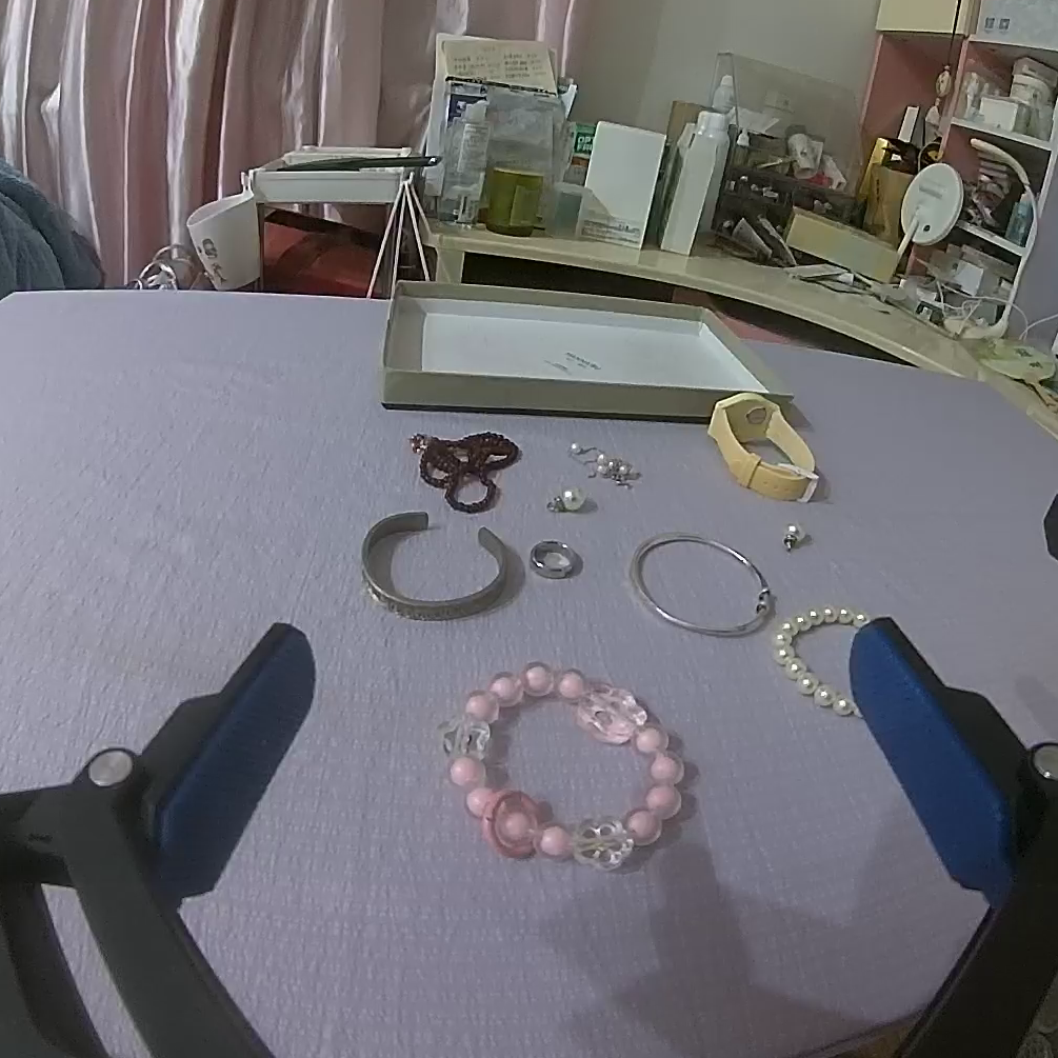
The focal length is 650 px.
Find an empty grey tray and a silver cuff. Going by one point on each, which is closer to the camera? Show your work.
Empty grey tray: at (579, 396), depth: about 42.7 cm
Silver cuff: at (442, 570), depth: about 28.9 cm
Comparison: 28.9 < 42.7
Closer: silver cuff
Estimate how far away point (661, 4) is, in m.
1.059
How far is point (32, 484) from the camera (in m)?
0.266
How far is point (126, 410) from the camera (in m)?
0.346
